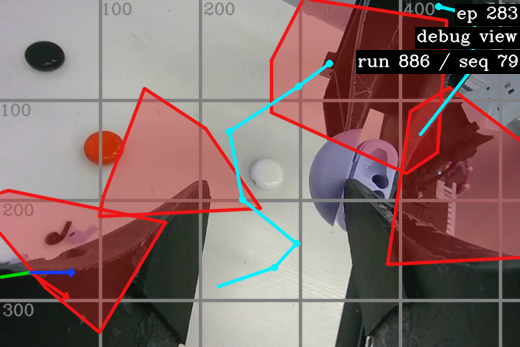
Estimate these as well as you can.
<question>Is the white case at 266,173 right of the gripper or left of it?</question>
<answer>left</answer>
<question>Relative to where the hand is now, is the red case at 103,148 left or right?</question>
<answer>left</answer>
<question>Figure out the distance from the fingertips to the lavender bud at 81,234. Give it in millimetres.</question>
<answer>360</answer>
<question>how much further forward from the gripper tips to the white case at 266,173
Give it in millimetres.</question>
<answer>204</answer>
